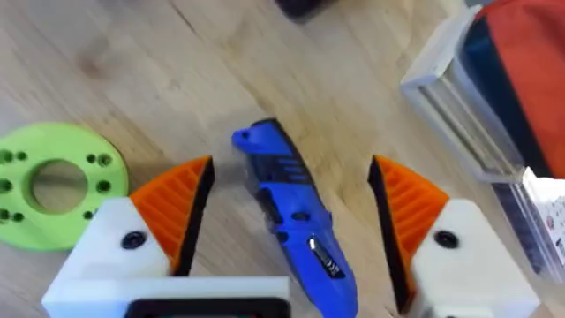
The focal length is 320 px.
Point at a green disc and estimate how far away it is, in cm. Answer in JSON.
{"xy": [41, 144], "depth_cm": 21.9}
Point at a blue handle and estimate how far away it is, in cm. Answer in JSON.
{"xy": [298, 216], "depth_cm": 24.7}
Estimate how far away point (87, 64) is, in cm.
24.7
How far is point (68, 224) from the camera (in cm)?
22.5
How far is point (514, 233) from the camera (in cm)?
46.0
